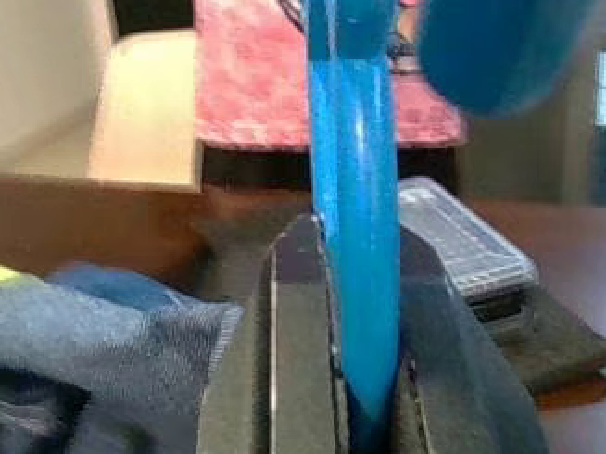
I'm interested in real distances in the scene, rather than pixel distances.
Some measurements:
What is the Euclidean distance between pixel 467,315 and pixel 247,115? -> Just about 76.1 cm.
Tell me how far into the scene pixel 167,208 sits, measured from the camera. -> Looks like 77.2 cm.
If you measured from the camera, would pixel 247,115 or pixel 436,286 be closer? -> Pixel 436,286, it seems.
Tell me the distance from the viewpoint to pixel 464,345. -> 8.0 cm.
